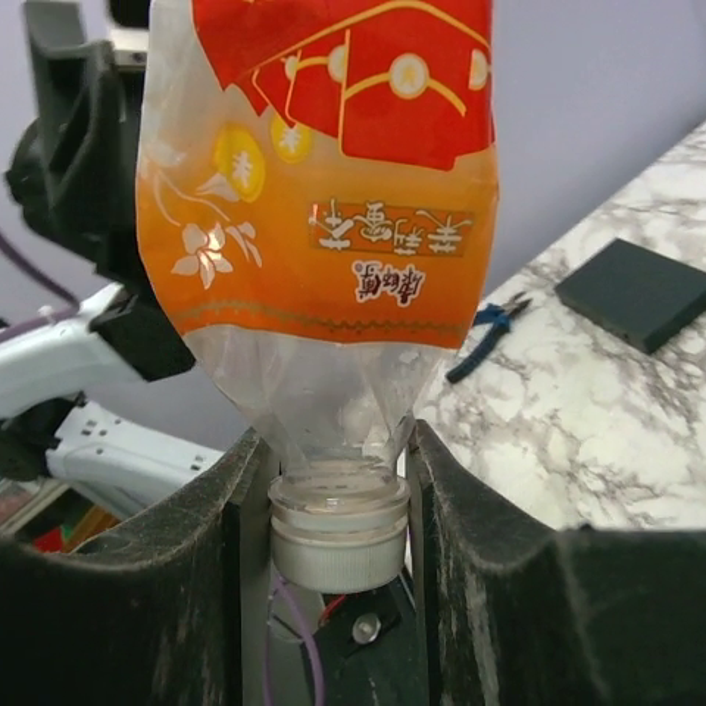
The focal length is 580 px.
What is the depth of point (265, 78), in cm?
8.7
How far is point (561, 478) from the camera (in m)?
0.55
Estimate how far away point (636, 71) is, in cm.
78.9
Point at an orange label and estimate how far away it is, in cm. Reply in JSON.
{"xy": [316, 191], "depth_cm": 9.0}
